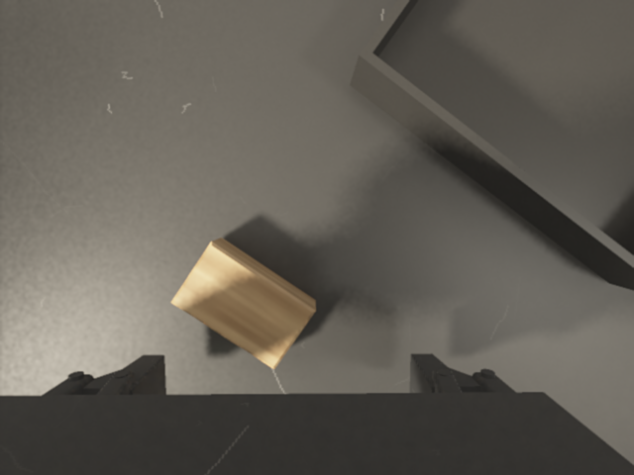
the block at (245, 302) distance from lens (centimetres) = 14
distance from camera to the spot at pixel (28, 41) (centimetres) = 15
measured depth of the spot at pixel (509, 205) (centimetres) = 15
